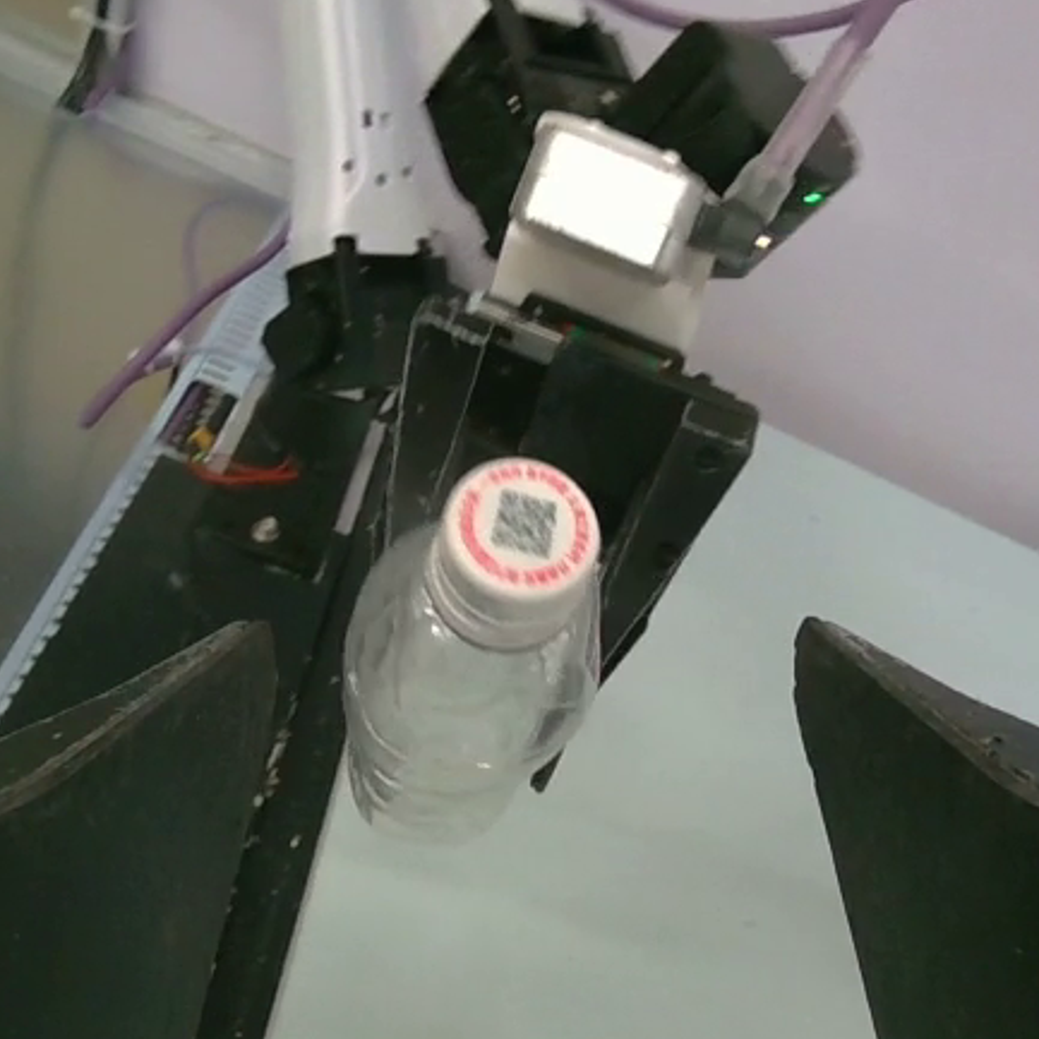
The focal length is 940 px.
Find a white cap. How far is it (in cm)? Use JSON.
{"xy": [514, 550], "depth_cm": 16.7}
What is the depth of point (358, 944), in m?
0.42
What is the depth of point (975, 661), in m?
0.76
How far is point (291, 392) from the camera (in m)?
0.53
